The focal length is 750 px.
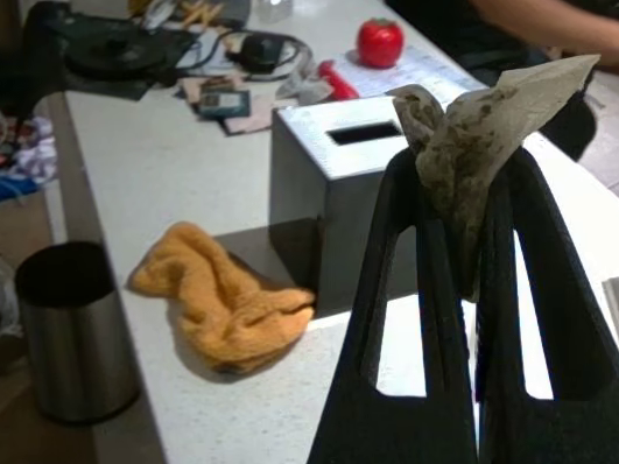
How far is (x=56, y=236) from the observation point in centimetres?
214.5

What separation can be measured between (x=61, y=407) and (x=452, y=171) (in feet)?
5.483

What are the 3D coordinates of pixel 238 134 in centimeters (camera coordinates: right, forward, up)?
(-8.9, 97.1, 12.5)

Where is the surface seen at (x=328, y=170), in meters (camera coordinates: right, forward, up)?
(0.016, 0.636, 0.052)

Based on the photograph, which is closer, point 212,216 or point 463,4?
point 212,216

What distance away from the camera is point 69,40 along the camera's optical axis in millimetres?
1176

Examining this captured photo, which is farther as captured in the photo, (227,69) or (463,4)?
(463,4)

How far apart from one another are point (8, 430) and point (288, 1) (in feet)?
3.448

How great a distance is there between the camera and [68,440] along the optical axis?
5.379 feet

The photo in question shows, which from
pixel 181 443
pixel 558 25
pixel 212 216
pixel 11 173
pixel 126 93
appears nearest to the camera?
pixel 181 443

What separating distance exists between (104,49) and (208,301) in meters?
0.591

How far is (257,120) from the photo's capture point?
100.2cm

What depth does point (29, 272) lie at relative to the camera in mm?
1567

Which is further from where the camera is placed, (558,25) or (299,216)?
(558,25)

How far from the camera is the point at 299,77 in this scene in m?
1.087

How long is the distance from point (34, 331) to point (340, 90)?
85.3 centimetres

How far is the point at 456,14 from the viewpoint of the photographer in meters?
1.373

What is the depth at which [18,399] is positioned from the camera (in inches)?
68.16

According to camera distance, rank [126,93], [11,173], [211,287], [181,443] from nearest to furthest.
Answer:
[181,443]
[211,287]
[126,93]
[11,173]

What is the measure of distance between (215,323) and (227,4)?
2.745ft

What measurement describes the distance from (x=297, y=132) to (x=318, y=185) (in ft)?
0.232

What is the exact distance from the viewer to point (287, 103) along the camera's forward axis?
1061 millimetres

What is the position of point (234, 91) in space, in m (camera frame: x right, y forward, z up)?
(-0.103, 1.070, 0.198)
